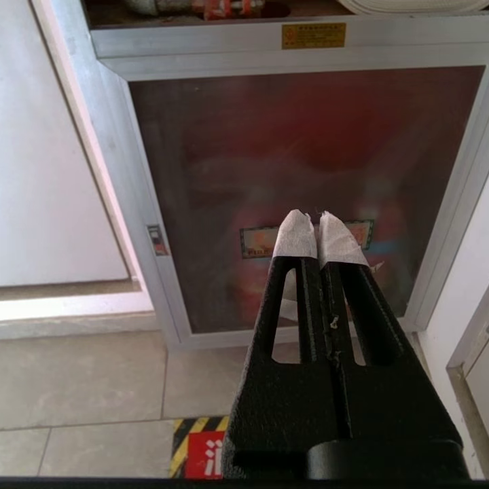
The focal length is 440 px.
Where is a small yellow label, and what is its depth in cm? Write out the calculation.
Pixel: (304, 36)
Edge pixels: (282, 36), (345, 34)
Size in pixels = √((345 − 282)² + (36 − 34)²) = 63 px
Actual size ≈ 9.1 cm
Depth = focal length × actual size / size in pixels = 440 × 9.1 / 63 = 63.6 cm
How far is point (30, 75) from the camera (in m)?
0.855
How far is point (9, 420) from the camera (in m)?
1.209
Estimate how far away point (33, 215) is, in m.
1.101
